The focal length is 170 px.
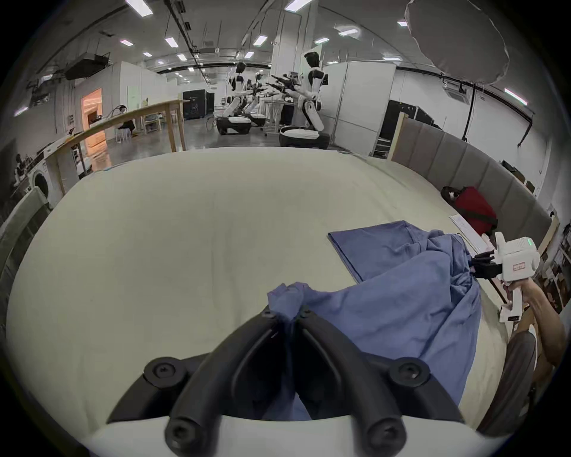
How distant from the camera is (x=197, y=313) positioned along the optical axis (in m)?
0.17

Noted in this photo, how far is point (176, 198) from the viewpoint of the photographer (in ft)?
1.12

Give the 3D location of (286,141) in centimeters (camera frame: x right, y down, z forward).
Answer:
(1.5, -120.3, 213.4)

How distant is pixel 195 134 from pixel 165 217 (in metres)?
4.02

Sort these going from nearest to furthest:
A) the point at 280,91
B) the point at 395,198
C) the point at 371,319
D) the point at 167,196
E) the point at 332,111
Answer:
the point at 371,319
the point at 167,196
the point at 395,198
the point at 280,91
the point at 332,111

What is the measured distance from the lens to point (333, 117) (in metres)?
2.79

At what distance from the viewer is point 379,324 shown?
14.4 centimetres

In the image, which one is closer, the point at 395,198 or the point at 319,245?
the point at 319,245

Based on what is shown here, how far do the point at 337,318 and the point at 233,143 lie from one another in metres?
3.01

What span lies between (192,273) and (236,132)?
136.70 inches

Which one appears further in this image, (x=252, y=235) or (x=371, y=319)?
(x=252, y=235)

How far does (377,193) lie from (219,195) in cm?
46.5

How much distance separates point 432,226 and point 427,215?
68mm

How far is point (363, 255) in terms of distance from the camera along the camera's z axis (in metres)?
0.26

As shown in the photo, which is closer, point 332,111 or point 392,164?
point 392,164

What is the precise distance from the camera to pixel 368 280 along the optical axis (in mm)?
214

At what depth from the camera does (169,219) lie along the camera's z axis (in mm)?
282

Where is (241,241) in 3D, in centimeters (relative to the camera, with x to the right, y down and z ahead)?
(-7.1, 1.9, 26.5)

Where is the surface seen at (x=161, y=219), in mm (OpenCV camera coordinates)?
(-248, -19, 279)

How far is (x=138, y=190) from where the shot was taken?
35.8 cm

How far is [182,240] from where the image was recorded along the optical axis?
24.7 cm

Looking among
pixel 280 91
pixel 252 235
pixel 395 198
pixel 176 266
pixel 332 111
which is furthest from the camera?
pixel 332 111

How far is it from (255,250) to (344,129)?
323.8cm
